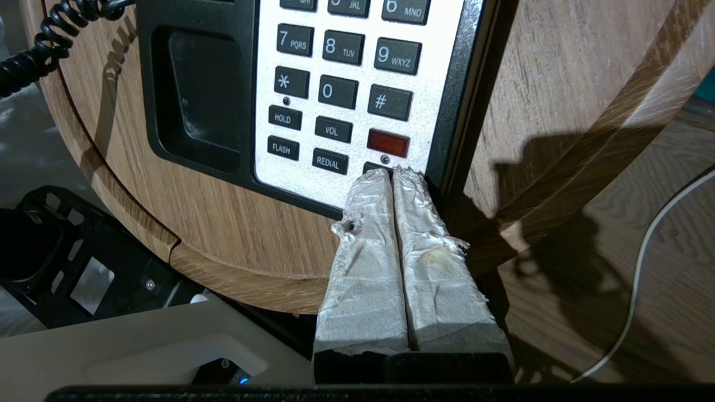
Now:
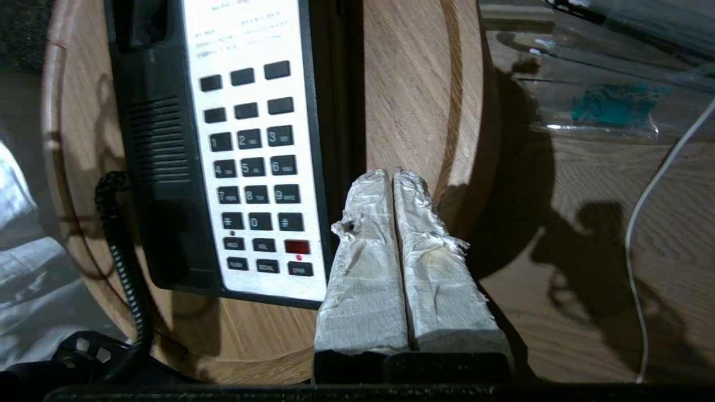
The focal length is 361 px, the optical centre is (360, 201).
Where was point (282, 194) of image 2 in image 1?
[390, 53]
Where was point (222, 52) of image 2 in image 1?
out of view
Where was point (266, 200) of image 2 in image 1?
[357, 58]
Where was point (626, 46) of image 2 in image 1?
out of view
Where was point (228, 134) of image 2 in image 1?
out of view
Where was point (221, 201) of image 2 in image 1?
[280, 47]
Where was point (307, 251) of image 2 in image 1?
[402, 152]
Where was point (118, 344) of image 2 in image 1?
[92, 209]
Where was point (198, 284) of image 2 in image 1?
[214, 164]
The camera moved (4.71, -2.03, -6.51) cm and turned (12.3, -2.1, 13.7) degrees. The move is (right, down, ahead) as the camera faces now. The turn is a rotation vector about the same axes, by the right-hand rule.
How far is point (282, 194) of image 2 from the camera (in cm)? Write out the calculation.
In image 1: (390, 53)
Lens distortion: small
Without the rotation = (390, 53) rotated by (-12.3, 2.1, -13.7) degrees = (376, 132)
Shift in x = 376 - 282 = 94 px
Pixels from centre = 376 - 360 = 16 px
Depth = (focal length * move right - pixels from centre * move ahead) / shift = (361 * 4.71 - 16 * (-6.51)) / 94 = (1700.31 - (-104.16)) / 94 = 1804.47 / 94 = 19.2 cm
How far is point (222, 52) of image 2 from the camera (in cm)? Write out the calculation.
In image 1: out of view, so can't triangulate
Estimated depth ≈ 19.3 cm
